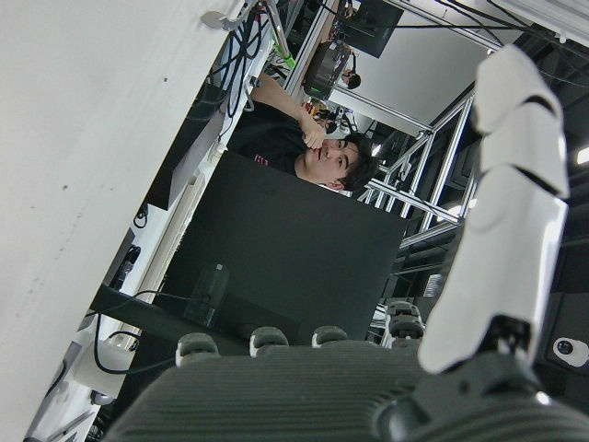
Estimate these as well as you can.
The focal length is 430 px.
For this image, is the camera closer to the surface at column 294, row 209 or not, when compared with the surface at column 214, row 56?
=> no
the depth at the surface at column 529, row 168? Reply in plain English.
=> The depth at the surface at column 529, row 168 is 3.2 in.
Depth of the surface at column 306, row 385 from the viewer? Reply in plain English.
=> The surface at column 306, row 385 has a depth from the camera of 3.3 in.
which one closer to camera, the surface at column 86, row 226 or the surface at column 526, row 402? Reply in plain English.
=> Comparing the surface at column 86, row 226 with the surface at column 526, row 402, the nearer to the camera is the surface at column 526, row 402.
